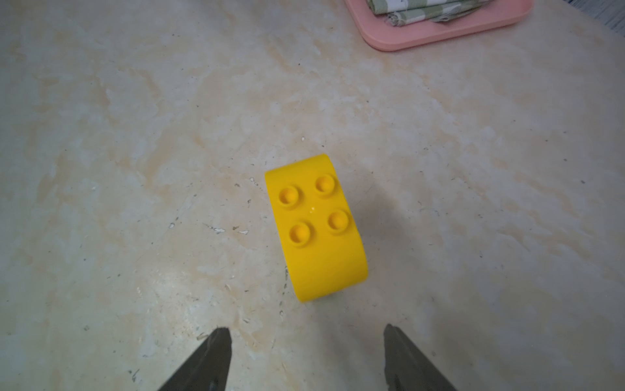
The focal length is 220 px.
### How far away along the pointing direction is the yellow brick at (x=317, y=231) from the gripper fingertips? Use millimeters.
About 9 mm

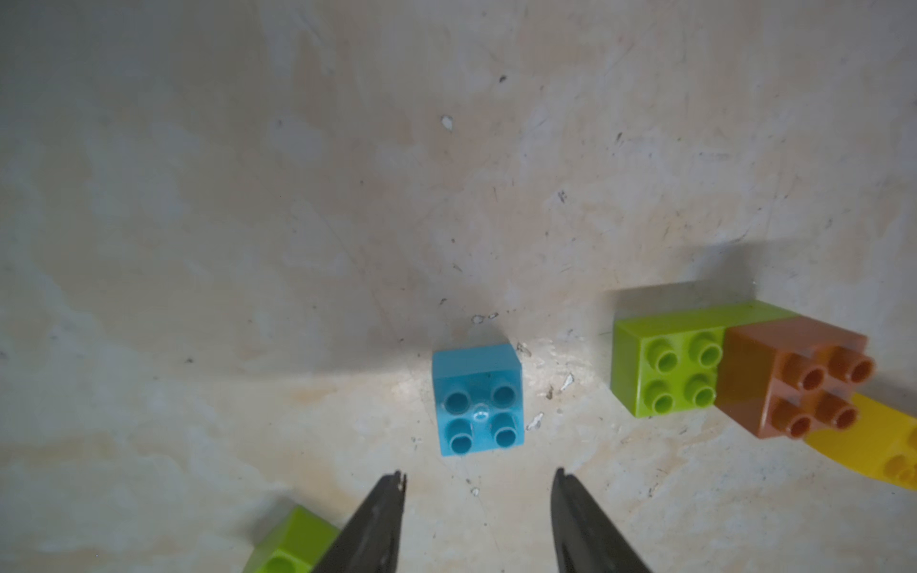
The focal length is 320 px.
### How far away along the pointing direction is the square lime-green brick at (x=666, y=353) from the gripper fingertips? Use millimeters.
About 28 mm

